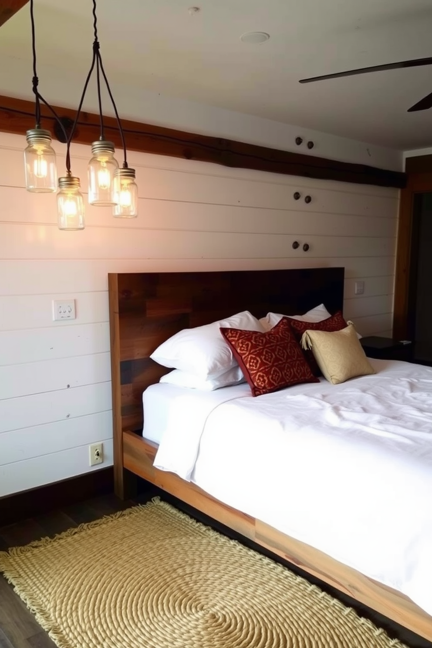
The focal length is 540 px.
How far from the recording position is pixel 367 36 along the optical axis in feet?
7.77

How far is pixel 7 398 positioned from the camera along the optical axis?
2.65m

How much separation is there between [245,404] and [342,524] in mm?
772

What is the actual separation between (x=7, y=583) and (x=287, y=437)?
52.5 inches

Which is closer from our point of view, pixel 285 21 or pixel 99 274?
pixel 285 21

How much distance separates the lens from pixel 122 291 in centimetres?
285

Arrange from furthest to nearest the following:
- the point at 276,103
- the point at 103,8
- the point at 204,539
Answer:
the point at 276,103, the point at 204,539, the point at 103,8

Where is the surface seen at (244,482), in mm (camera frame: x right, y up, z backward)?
(120, -654, -2223)

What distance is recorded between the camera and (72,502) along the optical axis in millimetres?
2941

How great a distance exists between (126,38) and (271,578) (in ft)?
7.89

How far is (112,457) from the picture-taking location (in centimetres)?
309

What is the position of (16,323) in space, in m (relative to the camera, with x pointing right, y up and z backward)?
(-0.98, 0.00, -2.65)

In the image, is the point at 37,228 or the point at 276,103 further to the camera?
the point at 276,103

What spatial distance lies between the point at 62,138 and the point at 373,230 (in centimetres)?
288

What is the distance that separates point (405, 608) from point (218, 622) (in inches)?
27.3

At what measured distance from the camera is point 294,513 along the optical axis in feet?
6.60

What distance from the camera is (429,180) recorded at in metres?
4.64

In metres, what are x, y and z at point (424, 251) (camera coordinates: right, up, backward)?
(2.39, 0.83, -6.16)

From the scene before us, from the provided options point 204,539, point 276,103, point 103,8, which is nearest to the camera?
point 103,8

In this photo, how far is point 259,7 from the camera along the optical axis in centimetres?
209

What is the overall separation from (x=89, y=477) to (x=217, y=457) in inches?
38.9

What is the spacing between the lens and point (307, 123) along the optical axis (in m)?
3.77
